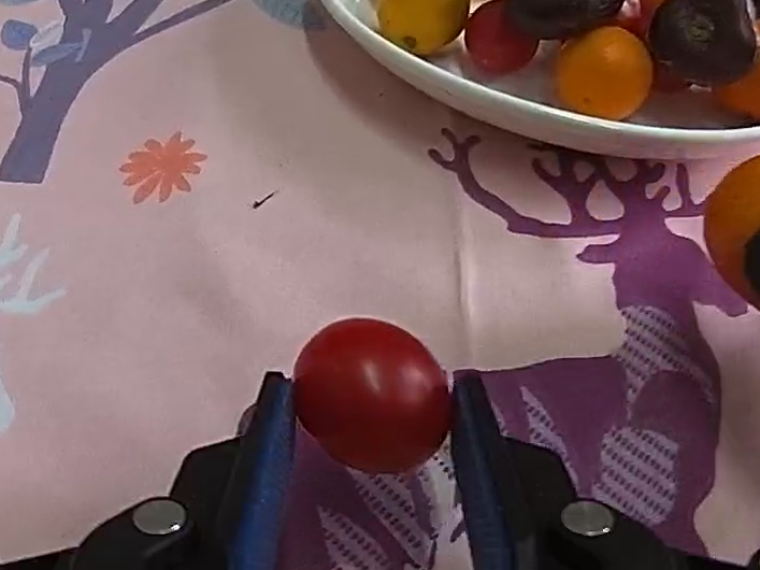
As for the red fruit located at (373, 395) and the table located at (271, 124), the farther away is the table.
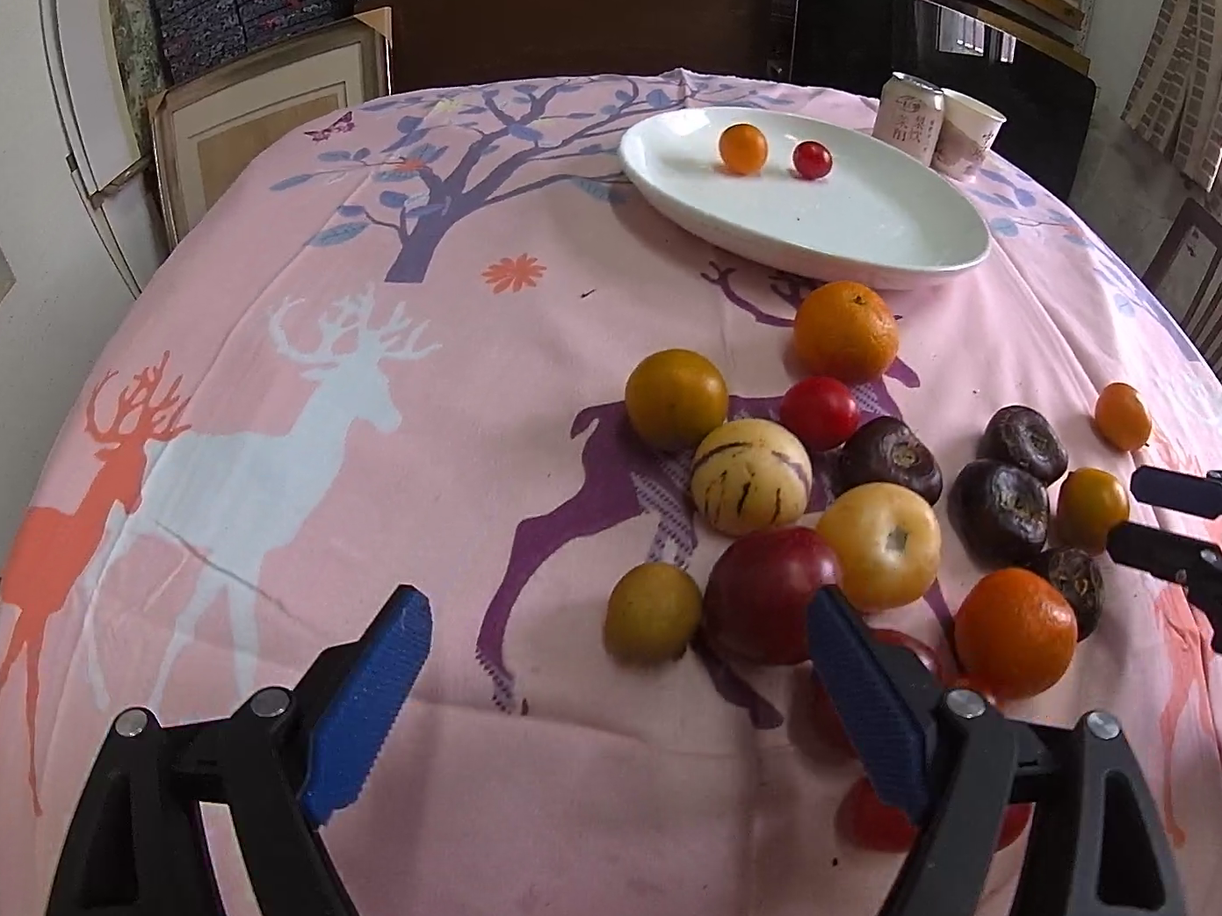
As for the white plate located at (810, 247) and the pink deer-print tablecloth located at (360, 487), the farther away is the white plate.
